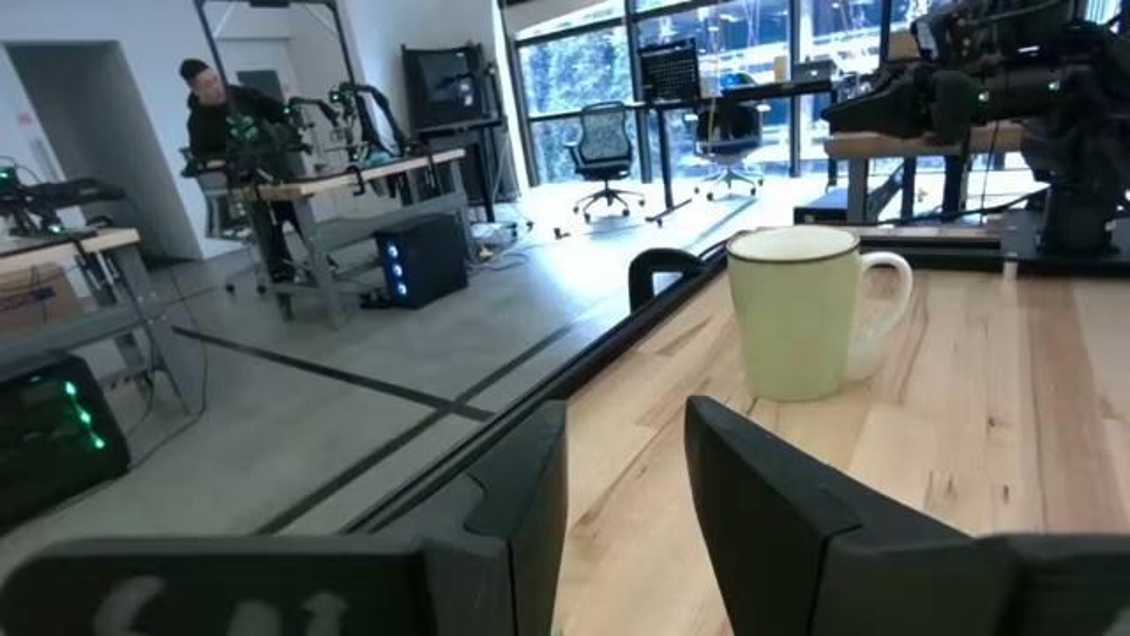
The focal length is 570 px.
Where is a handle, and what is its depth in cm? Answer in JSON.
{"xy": [866, 345], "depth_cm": 49.4}
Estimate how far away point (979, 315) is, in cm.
53.6
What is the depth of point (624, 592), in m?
0.30
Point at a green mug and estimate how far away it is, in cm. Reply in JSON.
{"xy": [798, 265], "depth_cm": 39.0}
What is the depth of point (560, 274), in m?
3.66
